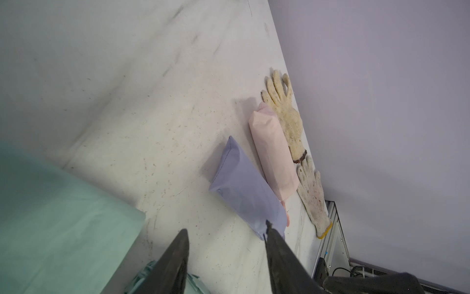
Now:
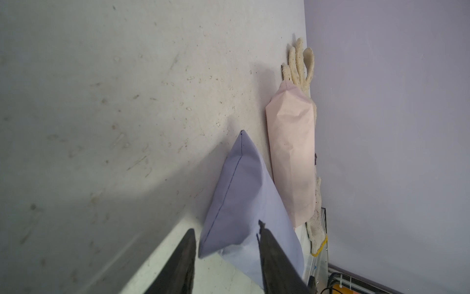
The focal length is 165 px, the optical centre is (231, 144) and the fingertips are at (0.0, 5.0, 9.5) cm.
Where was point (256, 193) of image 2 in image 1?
[236, 165]
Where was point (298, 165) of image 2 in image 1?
[273, 154]
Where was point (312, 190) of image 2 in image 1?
[290, 172]
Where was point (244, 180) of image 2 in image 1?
[230, 160]
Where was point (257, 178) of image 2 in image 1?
[237, 158]
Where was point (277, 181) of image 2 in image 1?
[264, 169]
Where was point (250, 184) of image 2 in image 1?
[233, 161]
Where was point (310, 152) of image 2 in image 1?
[280, 145]
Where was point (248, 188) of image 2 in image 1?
[232, 163]
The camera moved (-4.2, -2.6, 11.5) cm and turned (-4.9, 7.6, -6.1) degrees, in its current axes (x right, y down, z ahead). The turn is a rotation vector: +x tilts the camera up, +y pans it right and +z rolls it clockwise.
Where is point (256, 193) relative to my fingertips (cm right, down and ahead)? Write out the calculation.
Same point in image 1: (236, 165)
Lens distortion: small
With the camera's turn undone = (236, 165) rotated by (4.9, -7.6, 6.1) degrees = (213, 150)
Parallax in x = 213 - 256 = -43 px
Pixels from centre = 213 - 231 = -18 px
Depth = (focal length * move right - pixels from centre * move ahead) / parallax = (165 * (-4.2) - (-18) * 11.5) / (-43) = (-693 - (-207)) / (-43) = -486 / (-43) = 11.3 cm
Right of the camera ~ 1.7 cm
Down from the camera ~ 3.1 cm
Offset = (right, down, depth) - fingertips = (1.7, 3.1, 11.3) - (0.0, 5.0, 9.5) = (1.7, -1.9, 1.8) cm
Between the fingers? no
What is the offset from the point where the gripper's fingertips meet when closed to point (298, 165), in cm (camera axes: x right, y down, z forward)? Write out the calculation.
Same point in image 1: (273, 154)
Lens distortion: small
With the camera's turn undone = (273, 154) rotated by (4.9, -7.6, 6.1) degrees = (250, 143)
Parallax in x = 250 - 298 = -48 px
Pixels from centre = 250 - 231 = 19 px
Depth = (focal length * move right - pixels from centre * move ahead) / parallax = (165 * (-4.2) - 19 * 11.5) / (-48) = (-693 - 218.5) / (-48) = -911.5 / (-48) = 19.0 cm
Right of the camera ~ 7.7 cm
Down from the camera ~ 2.2 cm
Offset = (right, down, depth) - fingertips = (7.7, 2.2, 19.0) - (0.0, 5.0, 9.5) = (7.7, -2.8, 9.5) cm
Between the fingers? no
